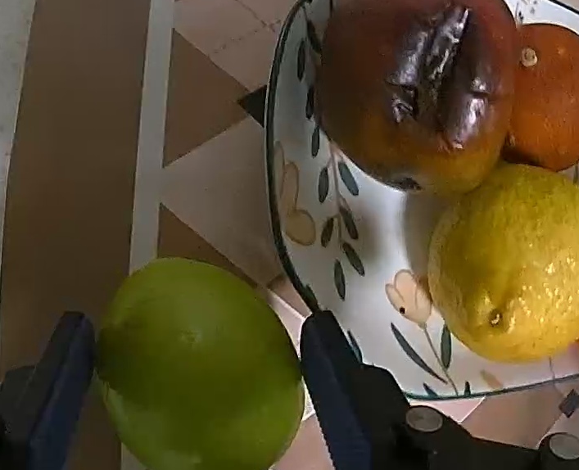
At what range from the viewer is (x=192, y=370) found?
102 millimetres

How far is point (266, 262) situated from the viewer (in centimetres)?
16.3

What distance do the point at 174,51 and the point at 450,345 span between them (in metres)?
0.138

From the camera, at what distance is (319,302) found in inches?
5.40

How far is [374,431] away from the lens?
0.078 meters

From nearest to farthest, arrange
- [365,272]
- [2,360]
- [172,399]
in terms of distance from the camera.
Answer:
1. [172,399]
2. [2,360]
3. [365,272]

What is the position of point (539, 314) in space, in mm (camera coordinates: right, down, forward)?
(67, 22, 120)

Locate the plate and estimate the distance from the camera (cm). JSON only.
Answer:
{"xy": [291, 201], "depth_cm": 14.0}

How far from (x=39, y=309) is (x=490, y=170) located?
0.138 metres

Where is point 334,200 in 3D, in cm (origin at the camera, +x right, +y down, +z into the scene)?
(1.5, -1.1, 16.0)

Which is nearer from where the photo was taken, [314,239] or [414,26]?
[414,26]

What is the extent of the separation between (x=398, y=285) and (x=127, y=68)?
0.379 ft

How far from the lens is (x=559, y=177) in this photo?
0.135 m

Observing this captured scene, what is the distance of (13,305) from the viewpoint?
0.135 m

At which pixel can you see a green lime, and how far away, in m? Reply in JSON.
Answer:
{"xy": [201, 372], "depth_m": 0.103}

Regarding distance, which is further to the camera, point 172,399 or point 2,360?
point 2,360

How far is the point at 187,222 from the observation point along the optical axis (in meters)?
0.155

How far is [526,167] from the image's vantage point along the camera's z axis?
0.138 metres
